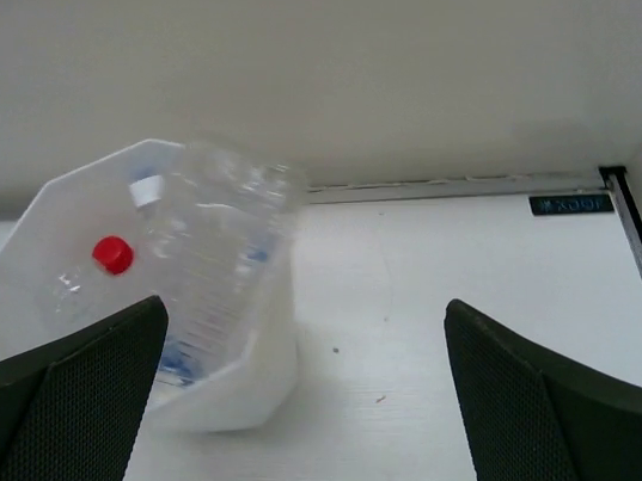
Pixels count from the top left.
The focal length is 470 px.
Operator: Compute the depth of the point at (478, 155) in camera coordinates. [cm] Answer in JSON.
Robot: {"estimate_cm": 65.4}
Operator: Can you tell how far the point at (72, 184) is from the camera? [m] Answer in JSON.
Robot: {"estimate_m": 0.390}
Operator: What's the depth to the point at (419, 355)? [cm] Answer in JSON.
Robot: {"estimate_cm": 55.1}
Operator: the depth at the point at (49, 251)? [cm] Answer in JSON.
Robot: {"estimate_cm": 39.8}
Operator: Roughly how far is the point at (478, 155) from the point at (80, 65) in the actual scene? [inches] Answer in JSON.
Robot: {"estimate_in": 19.9}
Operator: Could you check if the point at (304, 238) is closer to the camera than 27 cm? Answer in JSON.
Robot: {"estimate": false}
